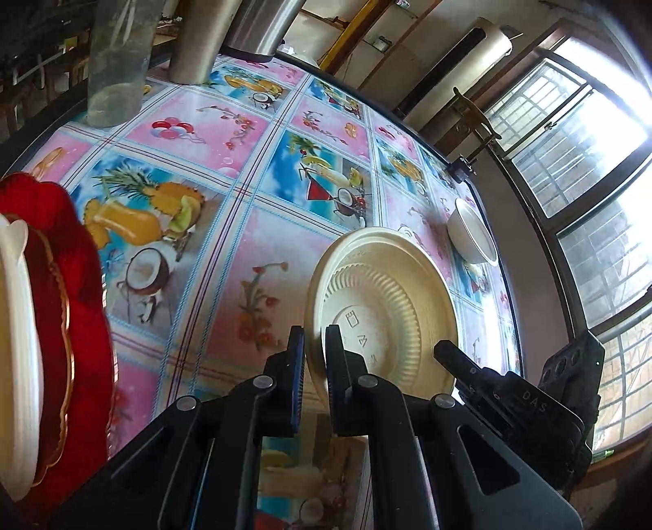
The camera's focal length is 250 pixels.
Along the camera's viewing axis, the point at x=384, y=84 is 173.0 cm out.
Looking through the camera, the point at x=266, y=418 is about 6.6 cm away.
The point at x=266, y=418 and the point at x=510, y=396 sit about 15.6 cm from each other.
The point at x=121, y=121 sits 16.4 cm from the camera.
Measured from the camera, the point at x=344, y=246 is 14.7 cm away.
